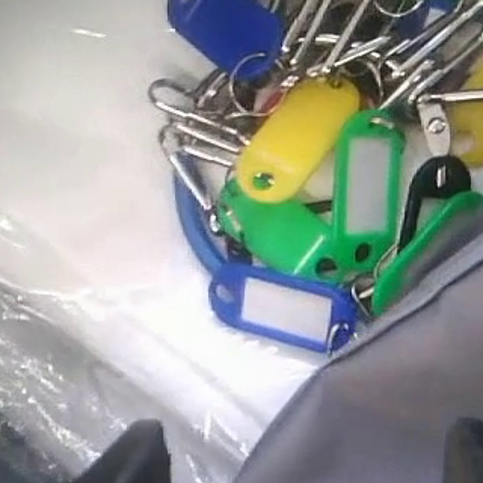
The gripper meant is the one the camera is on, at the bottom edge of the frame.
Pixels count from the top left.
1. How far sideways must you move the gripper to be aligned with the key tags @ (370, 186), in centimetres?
Should be 2.0 cm right.
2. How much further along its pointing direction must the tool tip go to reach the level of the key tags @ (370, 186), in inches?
4.6 in from the fingertips.
